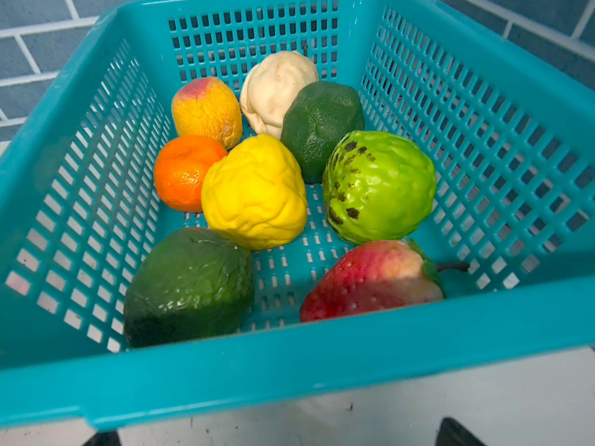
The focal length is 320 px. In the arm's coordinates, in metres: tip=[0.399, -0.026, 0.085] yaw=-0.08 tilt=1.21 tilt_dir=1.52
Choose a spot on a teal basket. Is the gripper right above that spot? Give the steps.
Teal basket: pixel (157, 390)
Where the gripper would land: (269, 436)
Error right in the image ≈ -0.024 m
Error up in the image ≈ 0.003 m
Image right, in the arm's axes = (cos(yaw), sin(yaw)) = (cos(-0.08), sin(-0.08)) = (0.997, -0.080)
Image up, in the arm's axes = (-sin(yaw), cos(yaw)) = (0.080, 0.997)
Move = error right × image right + error up × image up = -0.024 × (0.997, -0.080) + 0.003 × (0.080, 0.997) = (-0.024, 0.005) m
New position = tip + move = (0.399, -0.026) + (-0.024, 0.005) = (0.375, -0.021) m
Length of the move = √((-0.024)² + 0.005²) = 0.025 m
Lined up (within 0.02 m)? 0.025 ≥ 0.02, so no
